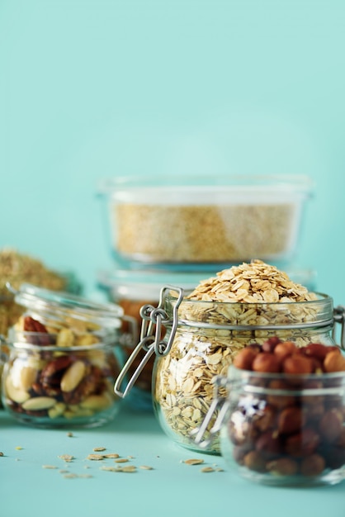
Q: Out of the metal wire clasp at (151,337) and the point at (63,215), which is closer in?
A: The metal wire clasp at (151,337).
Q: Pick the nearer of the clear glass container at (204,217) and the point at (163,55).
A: The clear glass container at (204,217).
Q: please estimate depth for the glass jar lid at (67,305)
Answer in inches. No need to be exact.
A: 35 in.
